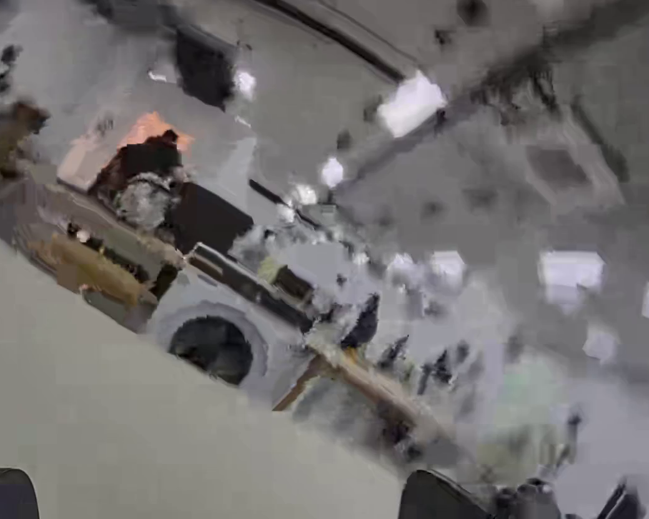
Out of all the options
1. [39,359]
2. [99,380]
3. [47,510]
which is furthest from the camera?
[99,380]

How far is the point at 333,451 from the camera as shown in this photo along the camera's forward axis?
808 millimetres

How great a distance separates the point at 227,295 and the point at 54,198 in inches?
35.97

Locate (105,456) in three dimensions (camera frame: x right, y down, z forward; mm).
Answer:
(-261, 248, 335)

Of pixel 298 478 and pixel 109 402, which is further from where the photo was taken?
pixel 298 478

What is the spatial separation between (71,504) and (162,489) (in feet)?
0.434

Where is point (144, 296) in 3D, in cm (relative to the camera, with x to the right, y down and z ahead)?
(-85.1, 16.7, 153.2)

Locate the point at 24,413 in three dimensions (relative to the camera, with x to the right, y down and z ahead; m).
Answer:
(-0.360, 0.187, 0.294)

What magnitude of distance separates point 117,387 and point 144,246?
39.40 inches

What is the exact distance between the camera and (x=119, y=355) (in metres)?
0.622

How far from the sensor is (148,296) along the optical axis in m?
1.540

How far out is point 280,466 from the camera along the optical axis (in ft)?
1.945

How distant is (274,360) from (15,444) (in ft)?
3.938

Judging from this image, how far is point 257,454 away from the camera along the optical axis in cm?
57.9

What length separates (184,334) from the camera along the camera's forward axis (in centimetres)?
135.4

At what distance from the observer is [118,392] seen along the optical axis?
0.494 meters

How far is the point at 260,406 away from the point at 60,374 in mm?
513

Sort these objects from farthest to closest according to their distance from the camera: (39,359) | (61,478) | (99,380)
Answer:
1. (99,380)
2. (39,359)
3. (61,478)

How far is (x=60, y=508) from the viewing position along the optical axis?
0.726ft

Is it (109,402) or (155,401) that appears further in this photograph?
(155,401)

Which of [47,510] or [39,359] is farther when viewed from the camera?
[39,359]

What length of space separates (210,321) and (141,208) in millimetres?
620

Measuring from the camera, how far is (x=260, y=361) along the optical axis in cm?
141.4
